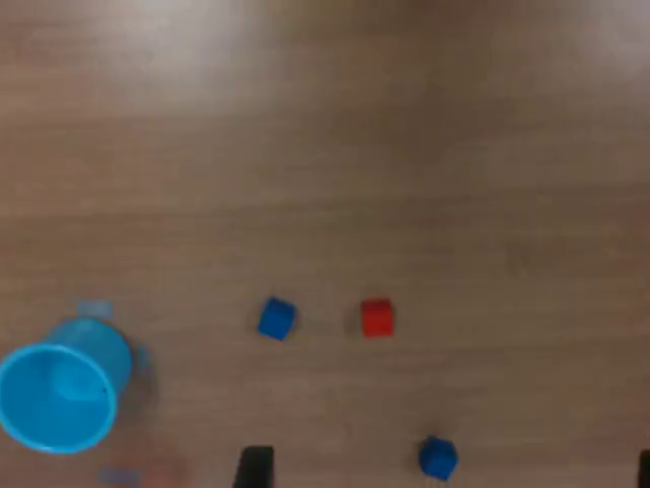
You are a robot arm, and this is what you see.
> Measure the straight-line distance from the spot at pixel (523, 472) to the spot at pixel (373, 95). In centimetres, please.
That's roughly 38.6 centimetres.
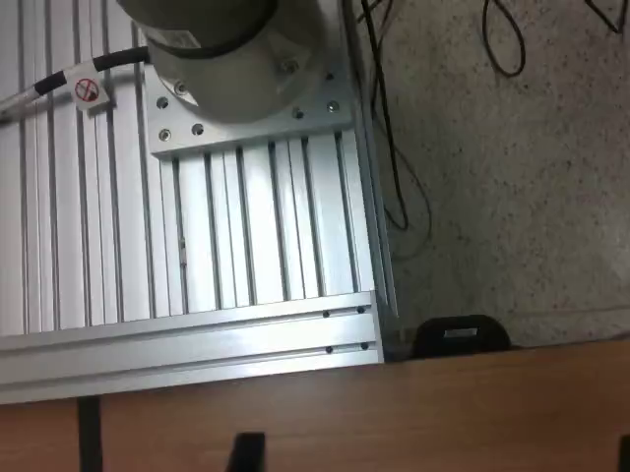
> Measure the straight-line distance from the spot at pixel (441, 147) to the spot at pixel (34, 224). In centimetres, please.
That's roughly 90.7 centimetres.
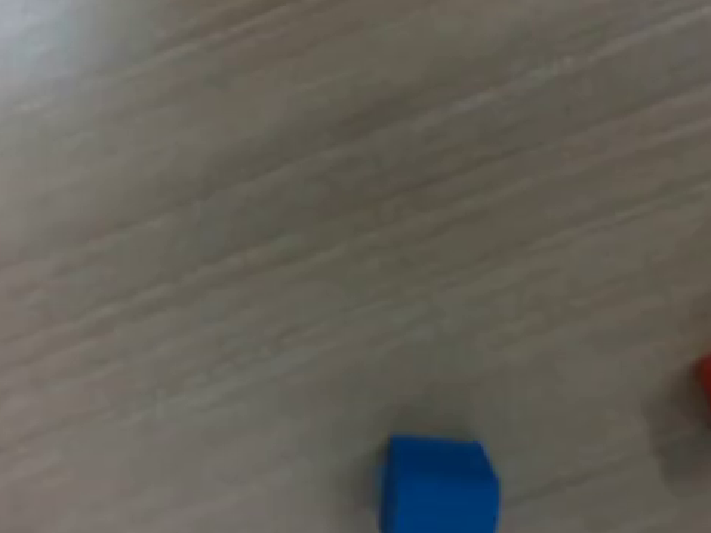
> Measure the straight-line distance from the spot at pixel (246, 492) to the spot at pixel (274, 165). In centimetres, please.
That's roughly 8.9 centimetres.
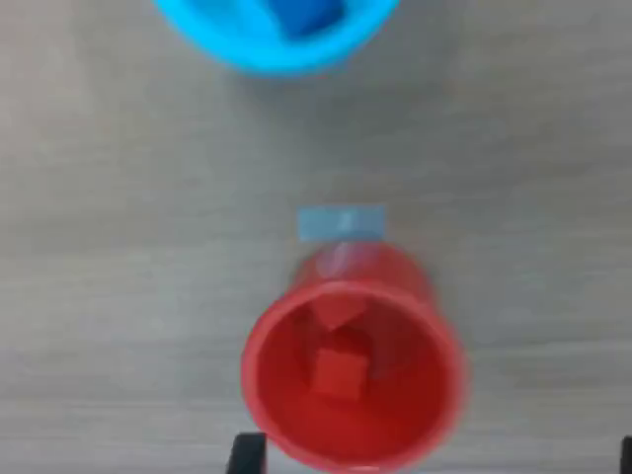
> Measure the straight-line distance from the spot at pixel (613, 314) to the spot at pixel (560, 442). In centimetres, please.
That's roughly 8.5 centimetres.
